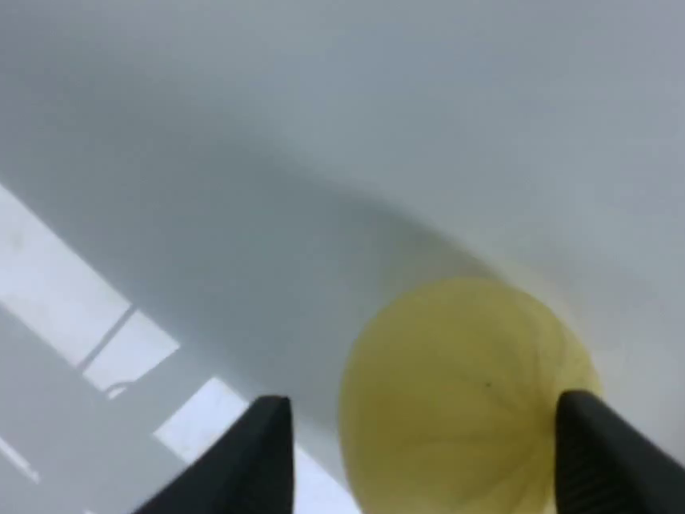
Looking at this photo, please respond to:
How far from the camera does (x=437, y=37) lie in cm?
15.4

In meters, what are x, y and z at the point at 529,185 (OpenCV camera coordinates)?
(0.040, -0.016, 0.155)

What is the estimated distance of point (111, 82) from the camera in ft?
0.559

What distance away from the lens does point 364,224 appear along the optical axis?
16.4 centimetres

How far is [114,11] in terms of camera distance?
0.550 feet

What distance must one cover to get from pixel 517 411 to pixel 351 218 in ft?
0.200

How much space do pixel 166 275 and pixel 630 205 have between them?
0.348ft

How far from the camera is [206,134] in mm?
168

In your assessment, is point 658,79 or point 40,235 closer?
point 658,79

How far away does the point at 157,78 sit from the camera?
16.8cm

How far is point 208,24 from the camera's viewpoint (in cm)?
16.4

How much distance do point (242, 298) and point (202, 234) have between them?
1.7cm

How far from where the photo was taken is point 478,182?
0.157 metres

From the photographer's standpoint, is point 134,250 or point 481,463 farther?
point 134,250

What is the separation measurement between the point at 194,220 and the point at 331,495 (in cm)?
7.3

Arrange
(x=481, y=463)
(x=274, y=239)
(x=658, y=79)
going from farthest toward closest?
(x=274, y=239) > (x=658, y=79) > (x=481, y=463)

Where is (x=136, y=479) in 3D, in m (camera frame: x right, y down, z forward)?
(-0.051, 0.055, 0.185)

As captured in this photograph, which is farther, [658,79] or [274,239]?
[274,239]

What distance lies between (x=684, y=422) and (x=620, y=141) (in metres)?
0.063

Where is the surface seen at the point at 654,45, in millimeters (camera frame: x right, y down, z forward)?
(63, -43, 145)

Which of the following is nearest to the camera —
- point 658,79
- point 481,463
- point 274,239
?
point 481,463

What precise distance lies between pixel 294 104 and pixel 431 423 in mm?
78

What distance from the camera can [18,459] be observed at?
0.620ft
